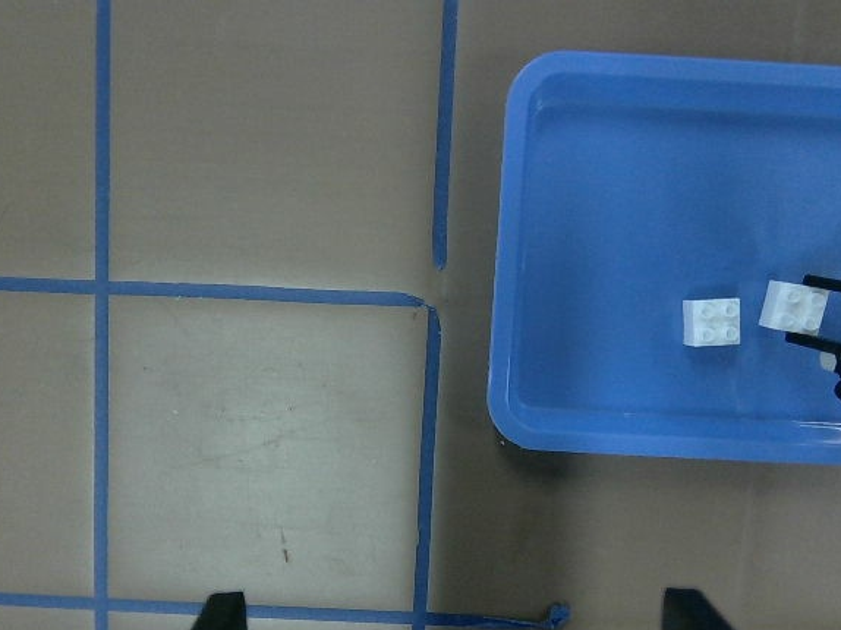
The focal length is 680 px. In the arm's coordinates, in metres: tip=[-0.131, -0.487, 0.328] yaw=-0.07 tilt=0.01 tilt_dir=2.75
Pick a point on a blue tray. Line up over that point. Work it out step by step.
Blue tray: pixel (667, 179)
Going straight down, the gripper lands at: (427, 386)
Error right in the image ~ 0.169 m
Error up in the image ~ 0.145 m
Image right, in the arm's axes = (cos(yaw), sin(yaw)) = (cos(-0.07), sin(-0.07)) = (0.998, -0.070)
Image up, in the arm's axes = (-sin(yaw), cos(yaw)) = (0.070, 0.998)
Move = error right * image right + error up * image up = 0.169 * (0.998, -0.070) + 0.145 * (0.070, 0.998) = (0.179, 0.133) m
Target = tip + move = (-0.131, -0.487) + (0.179, 0.133) = (0.048, -0.354) m
Length of the move = sqrt(0.179**2 + 0.133**2) = 0.223 m
Lined up already (within 0.02 m)? 0.223 >= 0.02, so no
